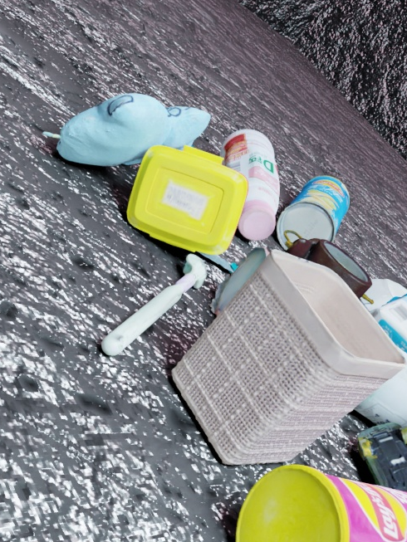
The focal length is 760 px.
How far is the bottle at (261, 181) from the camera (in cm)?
87.4
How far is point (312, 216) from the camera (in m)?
0.94
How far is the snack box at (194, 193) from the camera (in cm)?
65.3
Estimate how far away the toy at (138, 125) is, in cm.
65.5
